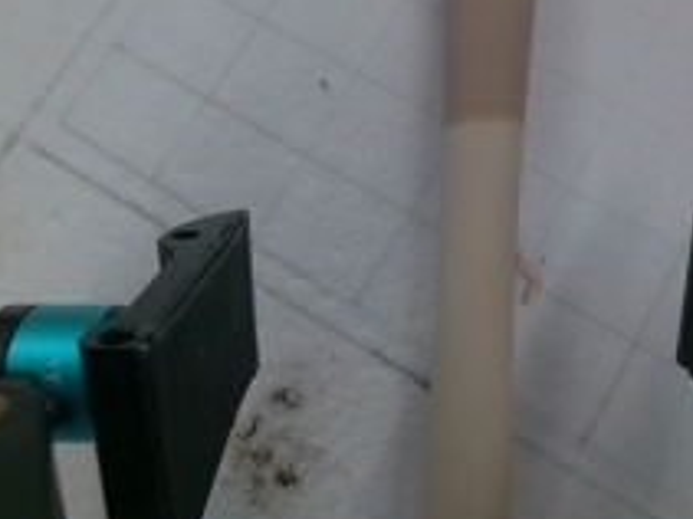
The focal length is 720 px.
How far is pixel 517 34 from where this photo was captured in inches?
5.47

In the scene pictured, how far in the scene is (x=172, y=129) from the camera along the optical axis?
0.146 m

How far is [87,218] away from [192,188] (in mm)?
22

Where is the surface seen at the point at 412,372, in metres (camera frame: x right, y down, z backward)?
(0.012, 0.021, -0.131)

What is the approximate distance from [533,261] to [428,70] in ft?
0.143

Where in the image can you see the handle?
(491, 31)

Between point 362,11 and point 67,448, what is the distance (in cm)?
9.8

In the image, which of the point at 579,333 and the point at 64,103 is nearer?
the point at 579,333

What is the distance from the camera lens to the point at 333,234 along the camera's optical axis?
0.137 m

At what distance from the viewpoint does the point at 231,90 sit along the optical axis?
146mm

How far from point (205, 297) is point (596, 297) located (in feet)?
0.253

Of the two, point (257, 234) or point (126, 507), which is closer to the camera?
point (126, 507)

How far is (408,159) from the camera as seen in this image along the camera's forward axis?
0.453ft

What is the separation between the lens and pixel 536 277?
0.131 m

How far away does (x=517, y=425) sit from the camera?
12.7 centimetres

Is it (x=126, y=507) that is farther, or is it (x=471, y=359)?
(x=471, y=359)

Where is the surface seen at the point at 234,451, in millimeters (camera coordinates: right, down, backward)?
(-20, 35, -133)

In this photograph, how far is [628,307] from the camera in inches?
5.03
